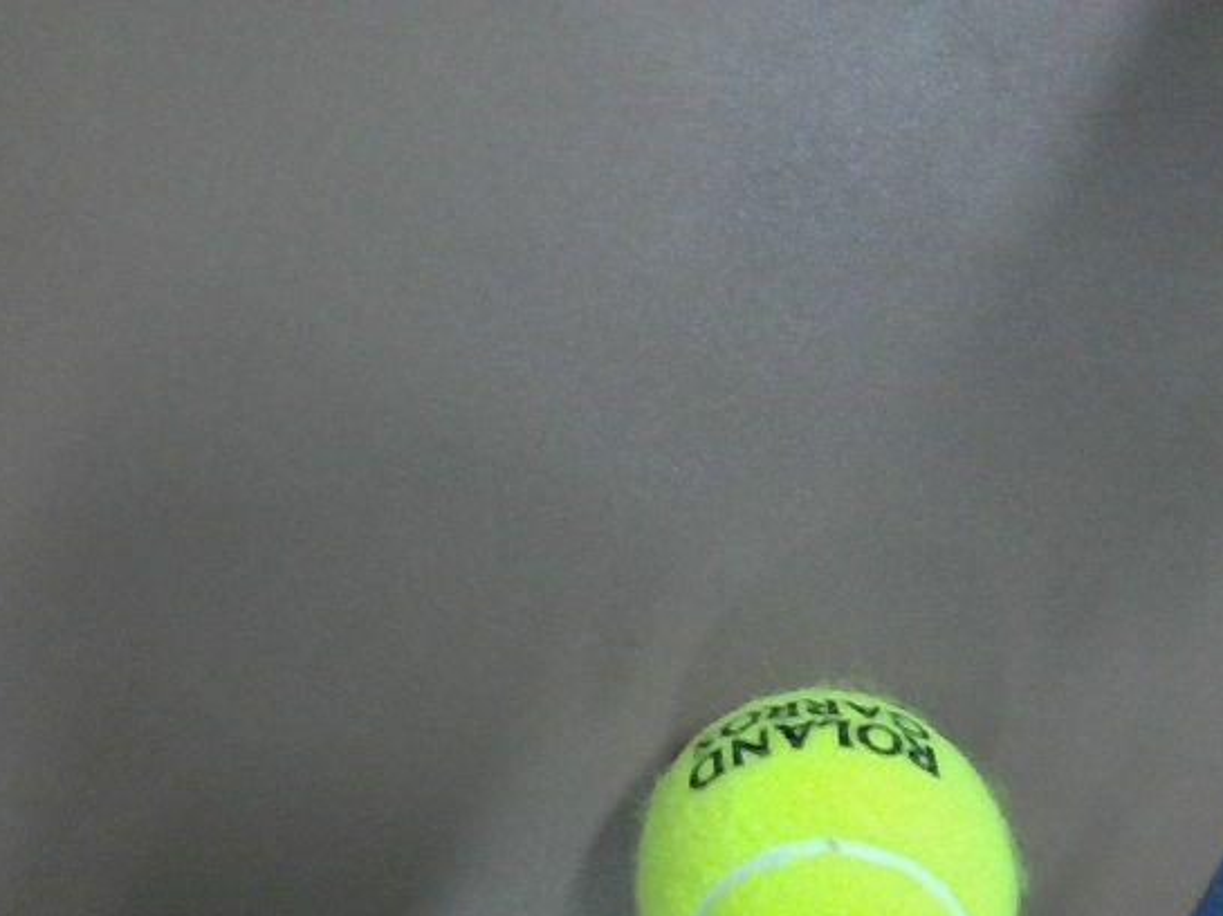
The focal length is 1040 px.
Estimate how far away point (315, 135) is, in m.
0.215
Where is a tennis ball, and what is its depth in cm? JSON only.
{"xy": [829, 869], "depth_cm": 16.5}
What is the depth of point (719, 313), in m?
0.222
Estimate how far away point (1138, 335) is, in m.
0.228
